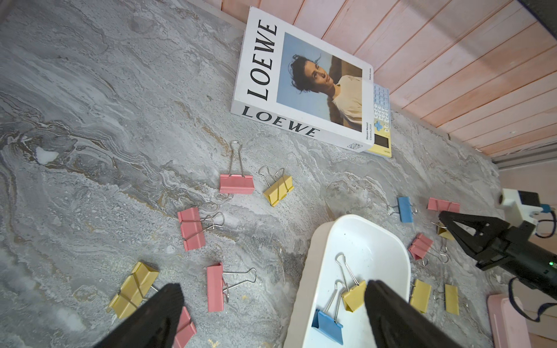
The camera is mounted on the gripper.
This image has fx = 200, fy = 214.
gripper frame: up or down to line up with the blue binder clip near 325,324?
down

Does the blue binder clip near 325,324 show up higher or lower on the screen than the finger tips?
lower

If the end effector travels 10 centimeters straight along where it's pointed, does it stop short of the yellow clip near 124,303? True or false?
false

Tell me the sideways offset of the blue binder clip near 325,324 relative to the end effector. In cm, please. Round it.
8 centimeters right

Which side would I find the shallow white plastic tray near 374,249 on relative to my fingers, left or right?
right

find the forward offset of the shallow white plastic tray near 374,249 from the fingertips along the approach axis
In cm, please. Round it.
about 19 centimeters

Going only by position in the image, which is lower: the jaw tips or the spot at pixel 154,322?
the spot at pixel 154,322

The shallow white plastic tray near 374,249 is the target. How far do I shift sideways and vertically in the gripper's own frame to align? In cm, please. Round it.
18 centimeters right, then 17 centimeters down

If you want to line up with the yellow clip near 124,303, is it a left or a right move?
left

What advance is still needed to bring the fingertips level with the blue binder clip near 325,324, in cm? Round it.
about 11 centimeters

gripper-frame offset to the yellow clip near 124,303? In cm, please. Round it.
17 centimeters left, then 13 centimeters down, then 7 centimeters forward

